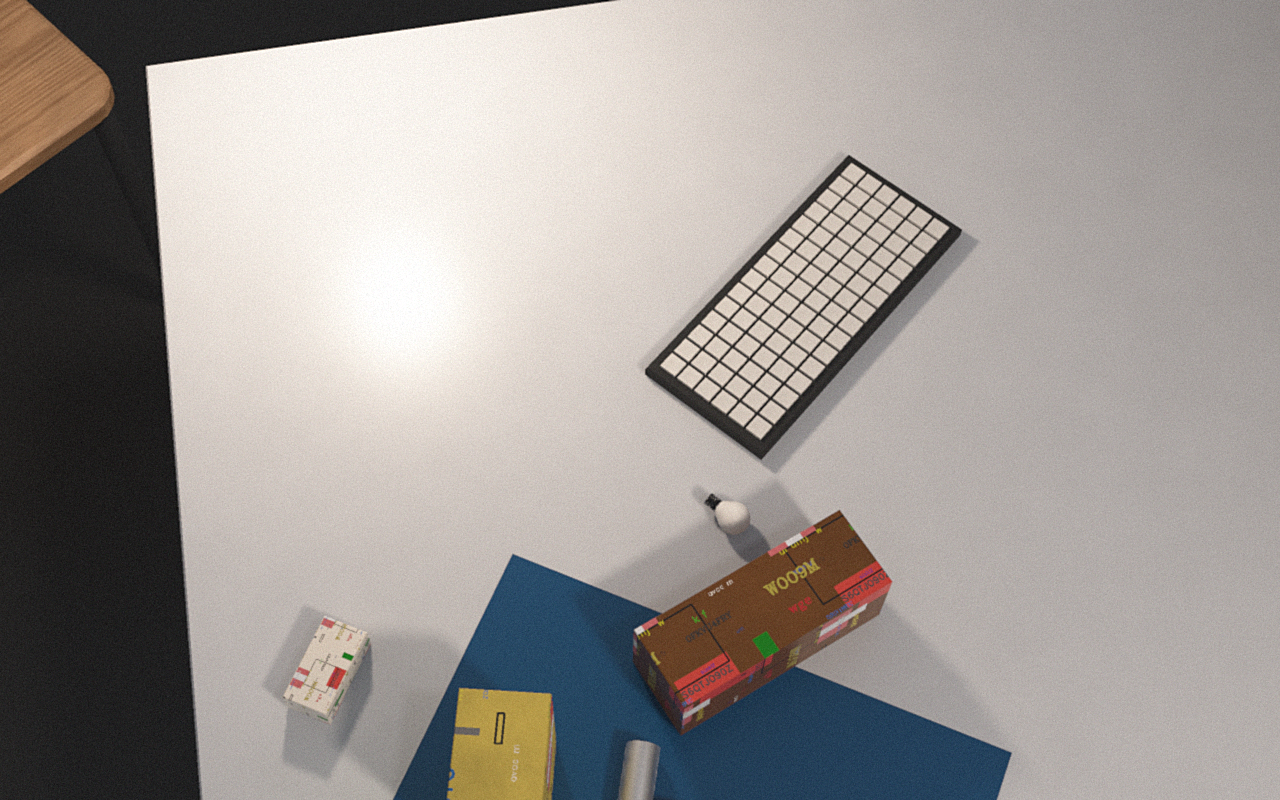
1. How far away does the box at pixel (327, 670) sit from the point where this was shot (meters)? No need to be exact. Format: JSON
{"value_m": 1.3}
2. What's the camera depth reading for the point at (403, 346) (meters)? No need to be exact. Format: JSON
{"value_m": 1.5}
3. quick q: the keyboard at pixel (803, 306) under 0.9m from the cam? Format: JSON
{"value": false}
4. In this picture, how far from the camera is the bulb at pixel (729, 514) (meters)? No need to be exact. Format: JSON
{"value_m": 1.4}
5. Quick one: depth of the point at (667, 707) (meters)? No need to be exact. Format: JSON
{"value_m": 1.3}
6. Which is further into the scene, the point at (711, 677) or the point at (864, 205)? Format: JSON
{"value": "point at (864, 205)"}
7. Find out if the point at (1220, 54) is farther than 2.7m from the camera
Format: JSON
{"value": false}
